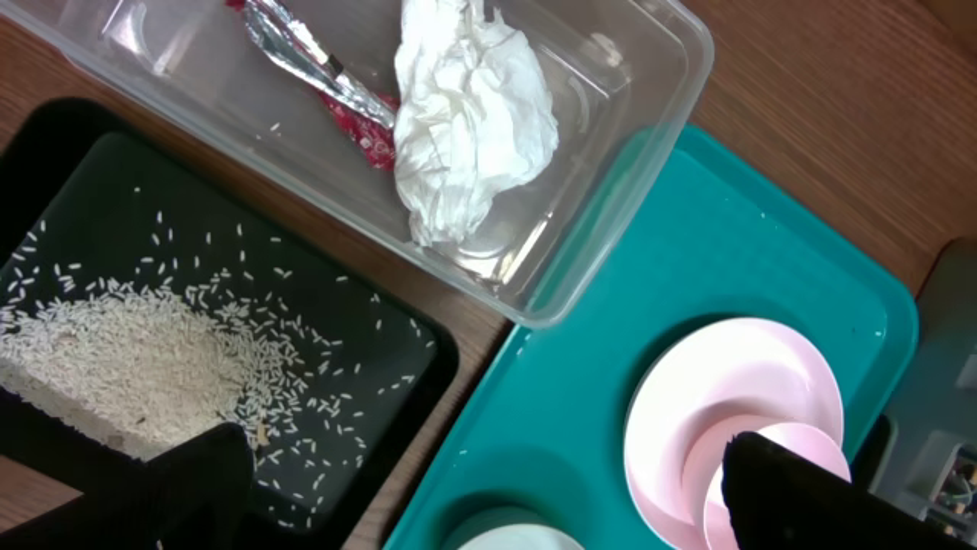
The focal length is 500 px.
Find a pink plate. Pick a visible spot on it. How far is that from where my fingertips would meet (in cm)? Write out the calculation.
Where the fingertips would meet: pixel (485, 452), depth ≈ 9.5 cm
Pink plate: pixel (744, 367), depth ≈ 38.5 cm
Forward = object depth - fingertip depth = 38.5 - 9.5 = 29.0 cm
Right of the fingertips ≈ 19.9 cm
Down from the fingertips ≈ 3.7 cm
Straight-line distance = √(forward² + right² + down²) = √(29.0² + 19.9² + 3.7²) = 35.4 cm
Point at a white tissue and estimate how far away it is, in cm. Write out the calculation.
Pixel: (477, 138)
Opposite edges: (396, 122), (556, 122)
Size in pixels = 556 - 396 = 160 px
Actual size ≈ 10.0 cm
Depth = focal length × actual size / size in pixels = 500 × 10.0 / 160 = 31.2 cm
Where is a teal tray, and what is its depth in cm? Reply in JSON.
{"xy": [724, 254], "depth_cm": 38.4}
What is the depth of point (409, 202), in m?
0.295
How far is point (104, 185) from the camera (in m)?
0.299
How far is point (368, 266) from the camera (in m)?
0.335
